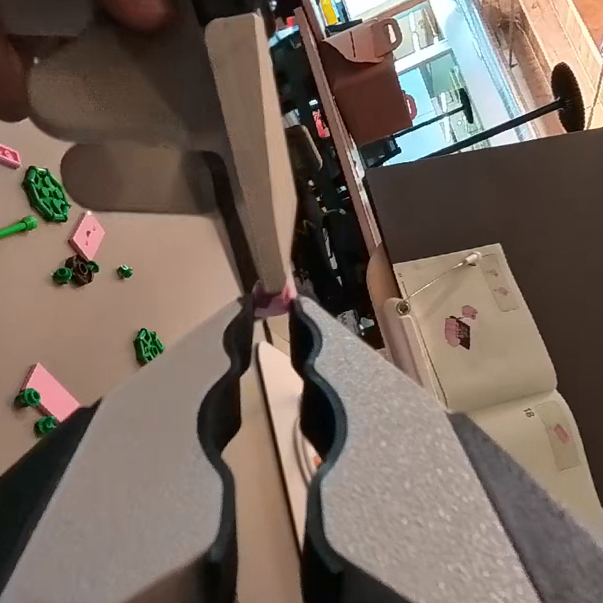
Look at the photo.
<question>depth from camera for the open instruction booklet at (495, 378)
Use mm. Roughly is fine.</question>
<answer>The open instruction booklet at (495, 378) sits about 458 mm away.</answer>
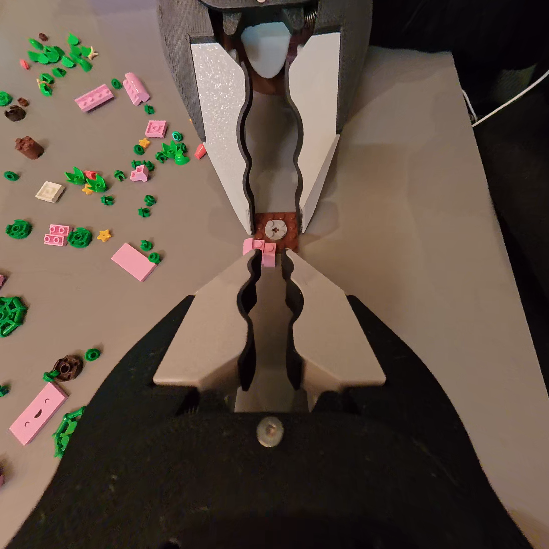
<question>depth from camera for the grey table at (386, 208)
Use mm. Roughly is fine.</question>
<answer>The grey table at (386, 208) sits about 175 mm away.</answer>
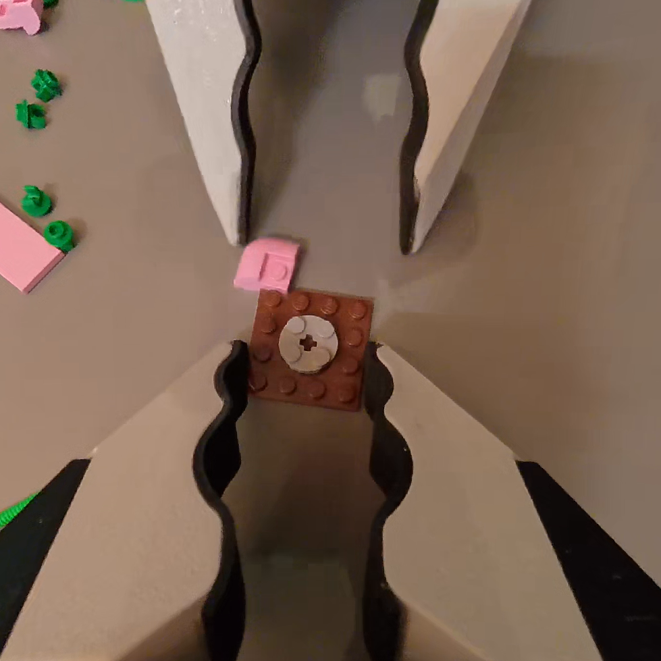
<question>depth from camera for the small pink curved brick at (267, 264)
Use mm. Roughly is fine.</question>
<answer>The small pink curved brick at (267, 264) sits about 161 mm away.</answer>
